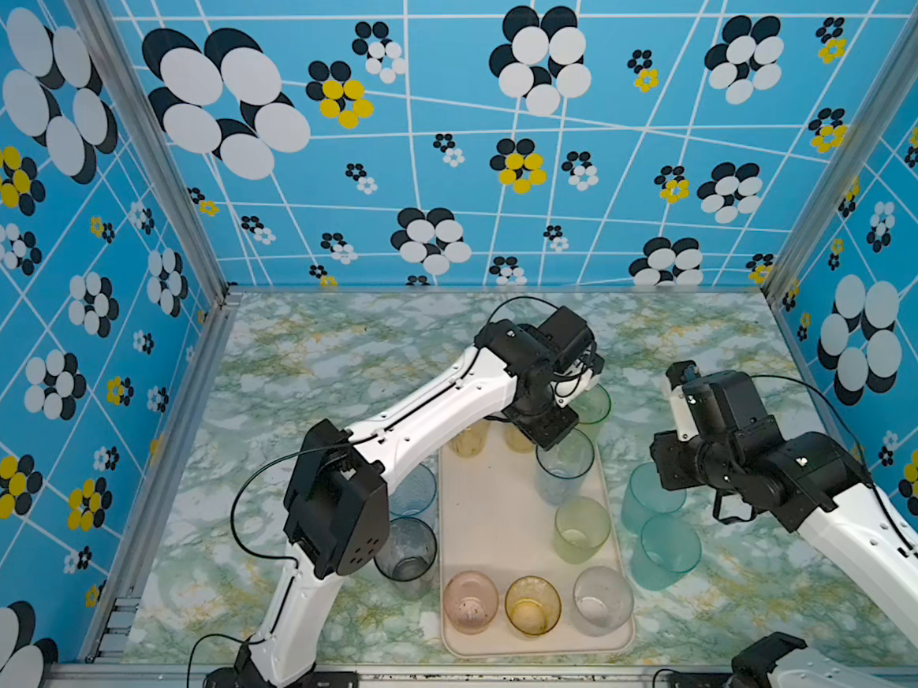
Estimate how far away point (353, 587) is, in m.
0.851
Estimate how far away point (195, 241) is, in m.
1.142
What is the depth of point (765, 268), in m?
1.229
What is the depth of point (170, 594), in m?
0.847
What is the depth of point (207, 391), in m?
1.088
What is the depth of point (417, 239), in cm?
118.4
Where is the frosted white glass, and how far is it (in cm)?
(602, 603), 82.4 cm
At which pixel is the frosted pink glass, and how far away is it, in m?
(471, 599), 0.831 m
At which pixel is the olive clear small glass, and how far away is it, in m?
(533, 607), 0.826 m
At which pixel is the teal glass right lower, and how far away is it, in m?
(669, 548), 0.828 m
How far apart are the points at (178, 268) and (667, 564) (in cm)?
100.4
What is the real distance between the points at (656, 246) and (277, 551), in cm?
91.1
